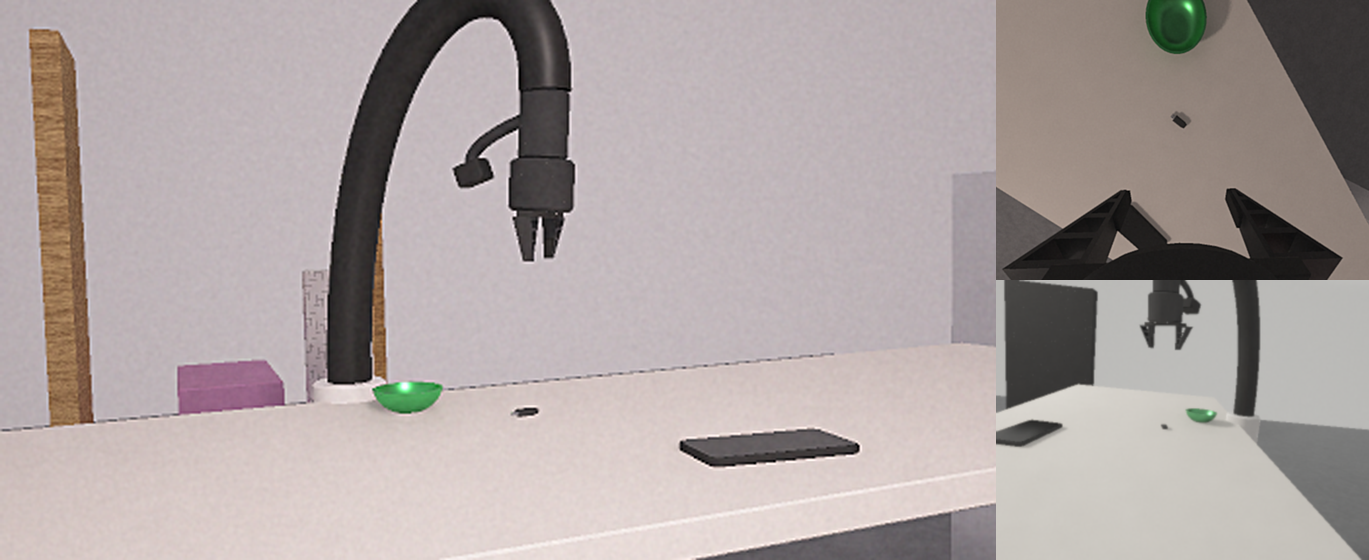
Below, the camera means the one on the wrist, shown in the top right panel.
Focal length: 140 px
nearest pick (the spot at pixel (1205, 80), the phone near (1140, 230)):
spot at pixel (1205, 80)
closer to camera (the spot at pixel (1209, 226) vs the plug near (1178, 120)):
plug near (1178, 120)
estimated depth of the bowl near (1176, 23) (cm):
20
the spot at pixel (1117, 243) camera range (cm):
34
